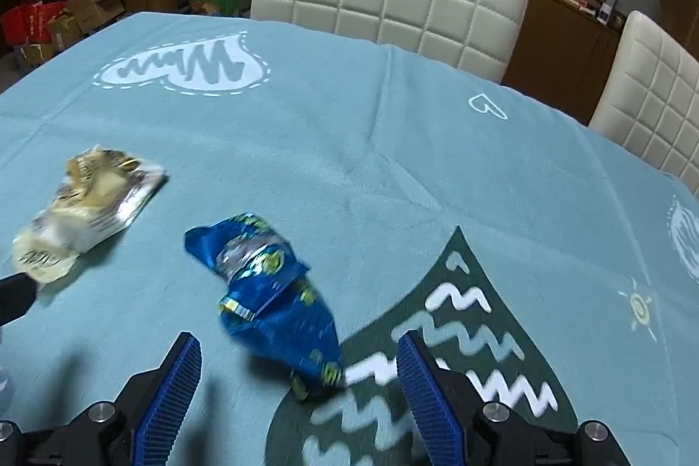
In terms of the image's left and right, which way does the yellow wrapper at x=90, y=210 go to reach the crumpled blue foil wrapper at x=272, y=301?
Right.
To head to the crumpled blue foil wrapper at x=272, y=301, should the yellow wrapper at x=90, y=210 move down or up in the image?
Down.
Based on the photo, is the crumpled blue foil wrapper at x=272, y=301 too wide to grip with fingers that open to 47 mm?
Nope.
